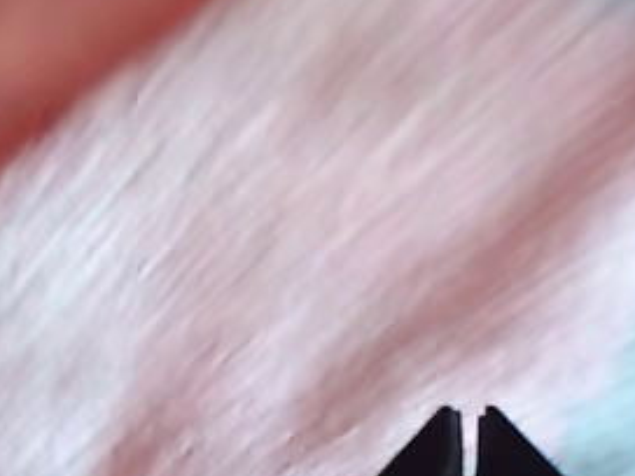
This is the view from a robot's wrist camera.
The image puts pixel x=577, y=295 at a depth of 183 mm.
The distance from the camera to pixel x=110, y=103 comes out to 202 mm.
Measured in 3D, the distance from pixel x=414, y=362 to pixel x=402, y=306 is 10 mm.
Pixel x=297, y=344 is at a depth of 198 mm.
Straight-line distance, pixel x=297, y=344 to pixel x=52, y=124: 67 mm.
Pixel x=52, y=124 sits 217 mm from the camera.
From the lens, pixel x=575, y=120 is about 189 mm away.
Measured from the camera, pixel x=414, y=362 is 192 mm away.
